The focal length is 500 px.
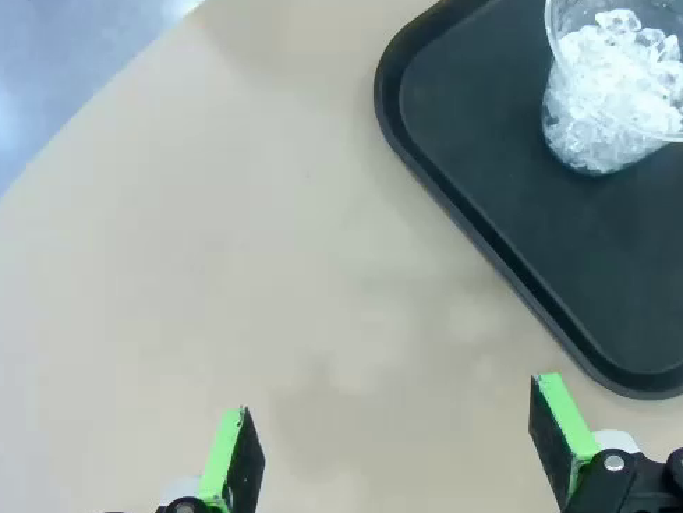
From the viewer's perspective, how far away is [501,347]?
0.260 m

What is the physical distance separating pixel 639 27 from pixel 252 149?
0.749 feet

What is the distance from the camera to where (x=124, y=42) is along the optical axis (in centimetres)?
131.2

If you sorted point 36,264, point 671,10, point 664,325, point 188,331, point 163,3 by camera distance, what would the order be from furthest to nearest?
point 163,3
point 36,264
point 188,331
point 664,325
point 671,10

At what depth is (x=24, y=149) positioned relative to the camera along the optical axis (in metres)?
1.366

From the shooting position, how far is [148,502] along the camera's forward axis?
0.955 ft

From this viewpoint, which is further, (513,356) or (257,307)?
(257,307)

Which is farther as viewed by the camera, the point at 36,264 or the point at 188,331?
the point at 36,264

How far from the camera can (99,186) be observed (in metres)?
0.324

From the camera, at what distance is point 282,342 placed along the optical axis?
285 millimetres

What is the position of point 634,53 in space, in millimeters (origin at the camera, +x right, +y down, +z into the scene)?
(132, -94, 189)

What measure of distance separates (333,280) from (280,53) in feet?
0.499

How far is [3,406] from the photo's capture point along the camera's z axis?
32.5cm

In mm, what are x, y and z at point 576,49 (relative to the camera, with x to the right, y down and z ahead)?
(100, -91, 189)

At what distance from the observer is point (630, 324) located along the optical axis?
0.246 metres

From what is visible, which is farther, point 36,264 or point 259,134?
point 36,264

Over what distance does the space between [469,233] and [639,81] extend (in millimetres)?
119

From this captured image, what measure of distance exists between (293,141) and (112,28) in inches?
54.71

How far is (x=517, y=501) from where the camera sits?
0.247 m

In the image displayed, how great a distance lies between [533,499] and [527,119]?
220 millimetres

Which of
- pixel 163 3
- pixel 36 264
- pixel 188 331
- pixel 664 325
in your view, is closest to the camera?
pixel 664 325

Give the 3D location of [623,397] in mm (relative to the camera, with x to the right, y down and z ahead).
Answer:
(156, 80, 242)

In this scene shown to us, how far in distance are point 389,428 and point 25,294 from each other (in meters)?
0.281
